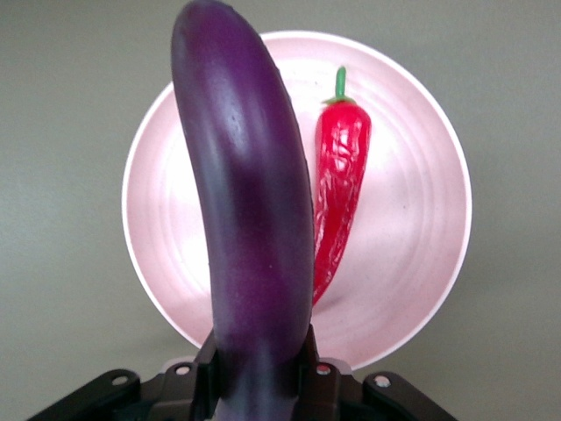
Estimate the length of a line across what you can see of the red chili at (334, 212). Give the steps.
True size ~ 11.2 cm
Opposite edges: (327, 289), (347, 95)
Apparent size = sqrt((347 - 327)**2 + (289 - 95)**2) = 195 px
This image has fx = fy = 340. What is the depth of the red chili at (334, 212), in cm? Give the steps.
Distance = focal length * true size / apparent size = 340 * 11.2 / 195 = 19.5 cm
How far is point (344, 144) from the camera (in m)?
0.178
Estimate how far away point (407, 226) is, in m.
0.205
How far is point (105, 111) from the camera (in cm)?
21.9
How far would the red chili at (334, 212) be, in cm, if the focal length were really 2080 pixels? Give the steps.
Distance = focal length * true size / apparent size = 2080 * 11.2 / 195 = 119.5 cm
